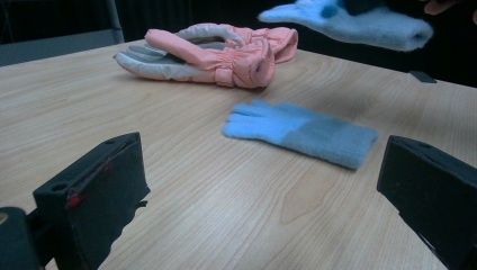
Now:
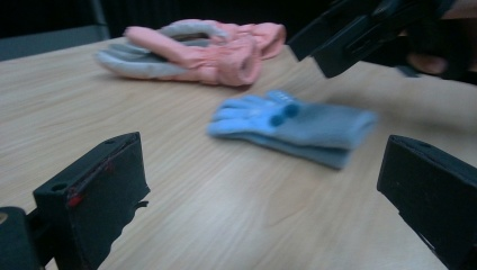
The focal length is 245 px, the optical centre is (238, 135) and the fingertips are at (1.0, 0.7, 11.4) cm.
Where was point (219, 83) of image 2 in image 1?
[235, 85]
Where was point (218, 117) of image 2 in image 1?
[234, 117]
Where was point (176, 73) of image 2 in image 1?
[192, 75]
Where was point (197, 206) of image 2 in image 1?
[214, 201]
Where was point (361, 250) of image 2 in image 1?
[376, 249]
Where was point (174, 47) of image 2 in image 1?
[191, 50]
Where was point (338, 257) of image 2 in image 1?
[352, 255]
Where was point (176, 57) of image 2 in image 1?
[192, 59]
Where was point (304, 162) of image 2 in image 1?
[319, 162]
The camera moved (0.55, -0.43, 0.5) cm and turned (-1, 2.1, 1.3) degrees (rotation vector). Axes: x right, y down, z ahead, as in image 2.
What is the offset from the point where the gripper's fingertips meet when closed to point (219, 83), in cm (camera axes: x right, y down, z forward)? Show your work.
Same point in image 1: (235, 85)
Lens distortion: small
With the camera's turn undone = (235, 85) rotated by (1, -2.1, -1.3) degrees = (225, 81)
Disparity in x = 225 - 219 = 6 px, too small to triangulate
Depth ≈ 30.9 cm
Right of the camera = (x - centre x) × depth / focal length = (219 - 238) × 30.9 / 245 = -2.4 cm
Down from the camera = (y - centre y) × depth / focal length = (83 - 135) × 30.9 / 245 = -6.6 cm
From the fingertips = (right, down, depth) - fingertips = (-2.4, -6.6, 30.9) - (1.0, 0.7, 11.4) = (-3.4, -7.3, 19.5) cm
Is that point where the fingertips would close? no
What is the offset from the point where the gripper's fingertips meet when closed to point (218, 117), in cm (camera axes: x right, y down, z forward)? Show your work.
Same point in image 1: (234, 117)
Lens distortion: small
With the camera's turn undone = (234, 117) rotated by (1, -2.1, -1.3) degrees = (225, 113)
Disparity in x = 225 - 218 = 7 px, too small to triangulate
Depth ≈ 23.6 cm
Right of the camera = (x - centre x) × depth / focal length = (218 - 238) × 23.6 / 245 = -1.9 cm
Down from the camera = (y - centre y) × depth / focal length = (117 - 135) × 23.6 / 245 = -1.7 cm
From the fingertips = (right, down, depth) - fingertips = (-1.9, -1.7, 23.6) - (1.0, 0.7, 11.4) = (-2.9, -2.4, 12.2) cm
Is that point where the fingertips would close? no
